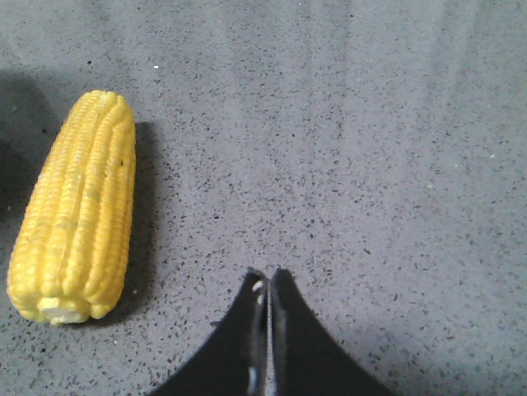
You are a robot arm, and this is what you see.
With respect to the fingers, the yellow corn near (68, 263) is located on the left.
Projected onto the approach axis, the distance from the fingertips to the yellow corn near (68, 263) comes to 5.8 centimeters.
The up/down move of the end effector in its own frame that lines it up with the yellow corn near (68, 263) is 2.2 centimeters down.
